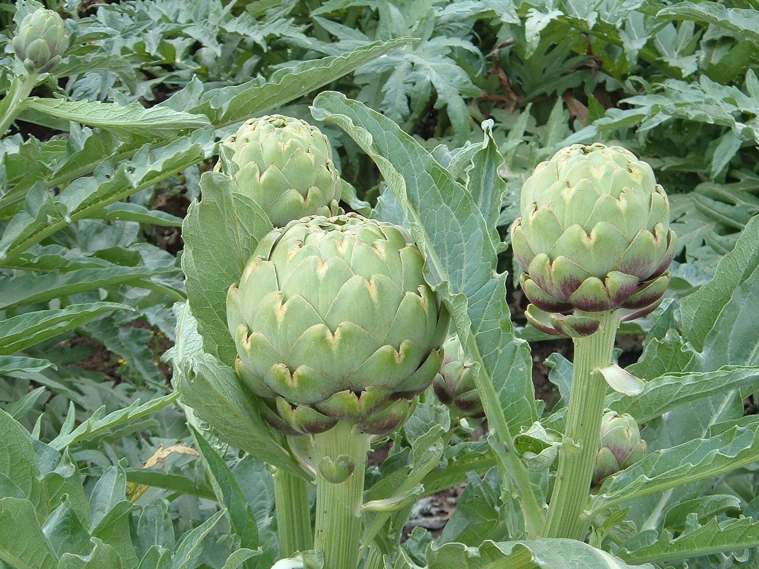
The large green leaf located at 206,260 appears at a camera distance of 24.8 in.
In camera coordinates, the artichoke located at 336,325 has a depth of 22.8 in.
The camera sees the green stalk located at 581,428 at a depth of 25.7 in.
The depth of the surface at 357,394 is 23.4 in.
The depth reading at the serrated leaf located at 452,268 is 26.2 in.
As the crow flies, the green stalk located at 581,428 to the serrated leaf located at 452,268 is 4.3 in.
